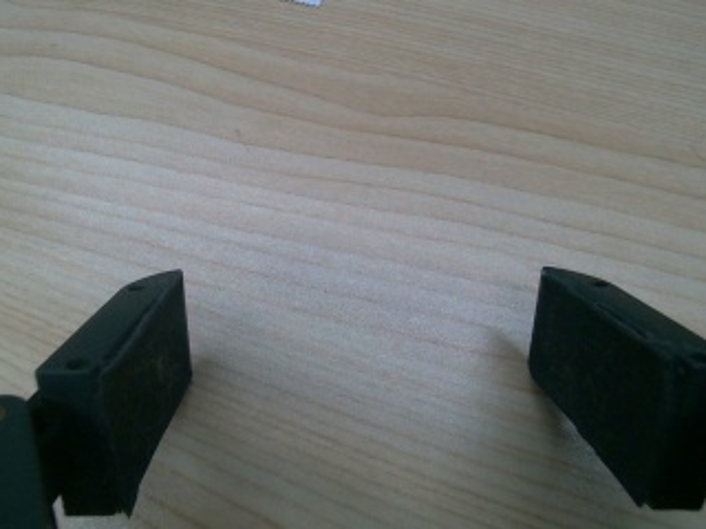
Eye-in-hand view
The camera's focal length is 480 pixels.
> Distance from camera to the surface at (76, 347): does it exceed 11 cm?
No
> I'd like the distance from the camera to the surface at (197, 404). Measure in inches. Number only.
3.8
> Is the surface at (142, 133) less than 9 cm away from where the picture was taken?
No
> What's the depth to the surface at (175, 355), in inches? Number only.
3.2
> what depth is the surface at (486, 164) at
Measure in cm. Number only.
13.6
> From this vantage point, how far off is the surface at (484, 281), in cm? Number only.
11.7
